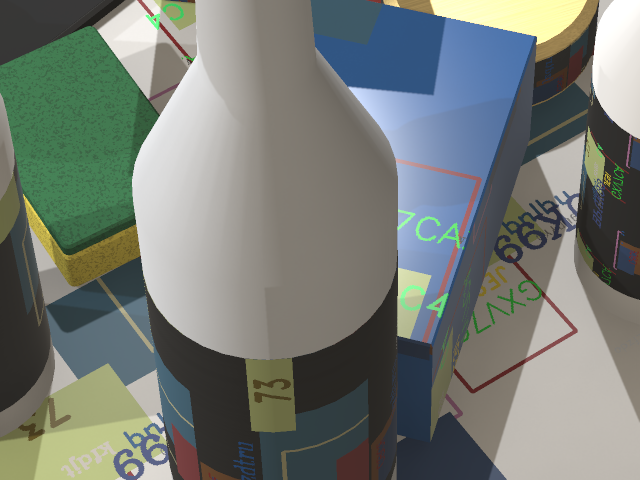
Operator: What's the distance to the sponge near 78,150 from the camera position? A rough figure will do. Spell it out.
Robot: Ninety centimetres
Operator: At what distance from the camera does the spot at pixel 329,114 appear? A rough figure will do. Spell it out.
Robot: Sixty-five centimetres
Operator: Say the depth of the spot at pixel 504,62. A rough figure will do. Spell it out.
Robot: Eighty-eight centimetres
